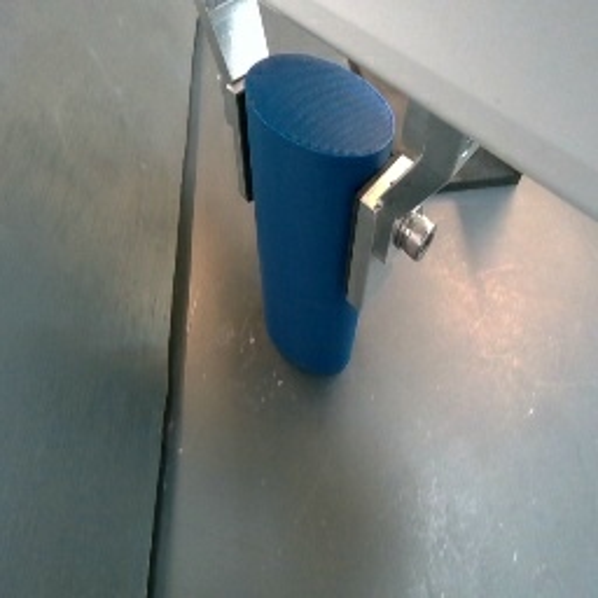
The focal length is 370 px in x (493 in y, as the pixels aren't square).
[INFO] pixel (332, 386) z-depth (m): 0.181
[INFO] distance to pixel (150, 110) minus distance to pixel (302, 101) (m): 0.114
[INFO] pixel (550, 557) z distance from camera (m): 0.145
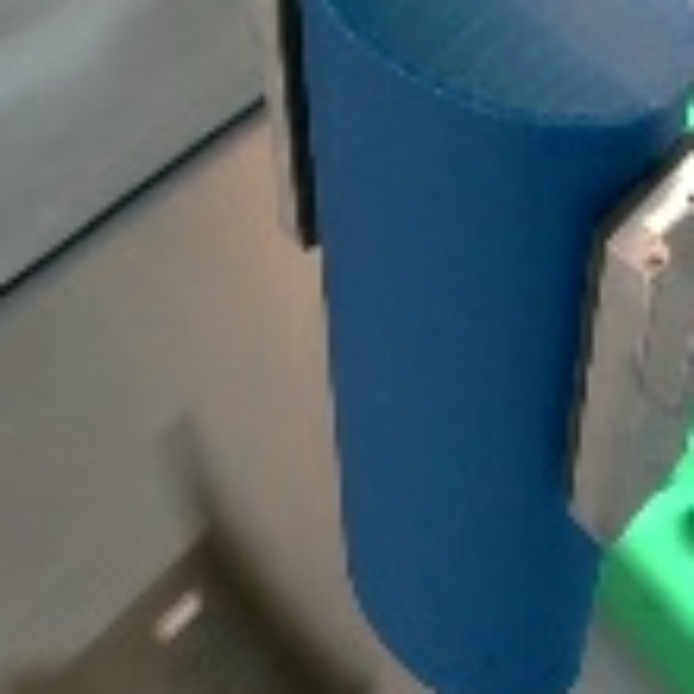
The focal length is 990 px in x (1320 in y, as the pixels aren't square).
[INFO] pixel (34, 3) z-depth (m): 0.562
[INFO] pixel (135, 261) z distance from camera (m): 0.559
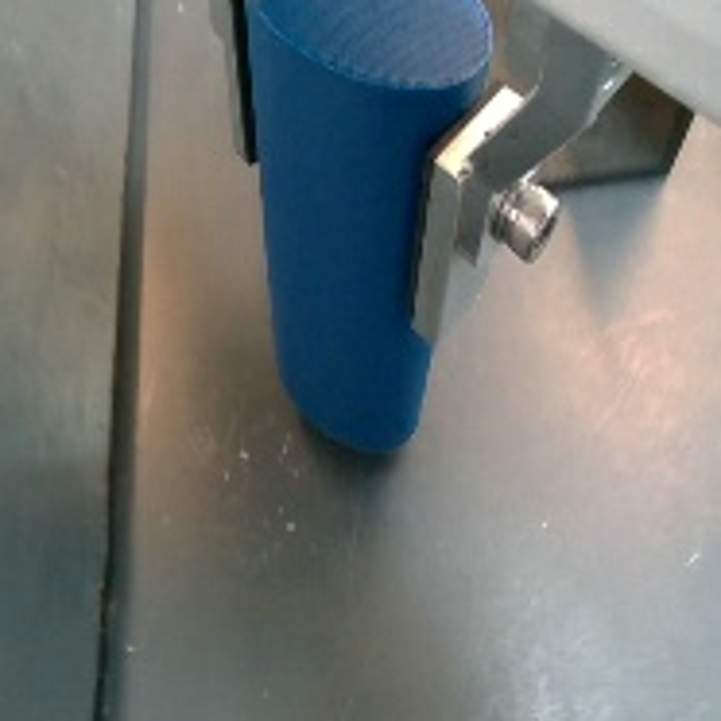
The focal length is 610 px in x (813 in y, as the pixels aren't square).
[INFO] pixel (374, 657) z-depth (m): 0.171
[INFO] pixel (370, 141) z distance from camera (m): 0.122
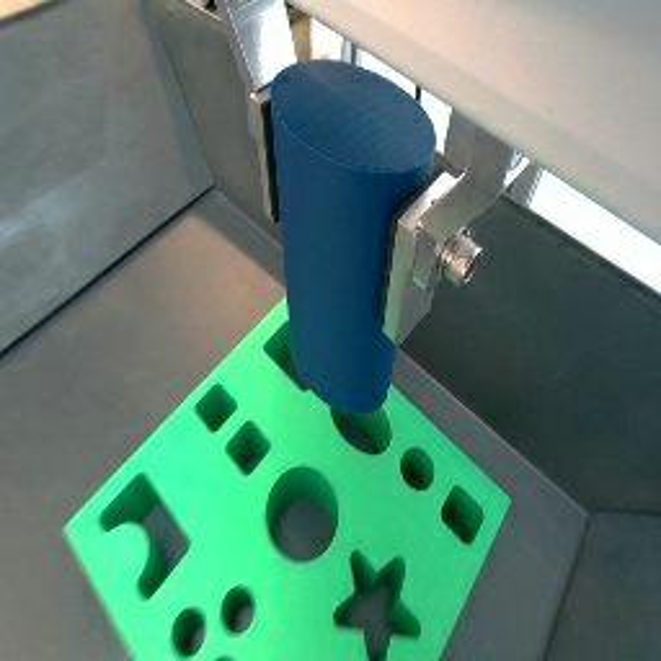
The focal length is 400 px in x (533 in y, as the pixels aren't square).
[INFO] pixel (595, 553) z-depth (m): 0.320
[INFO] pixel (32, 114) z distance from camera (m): 0.421
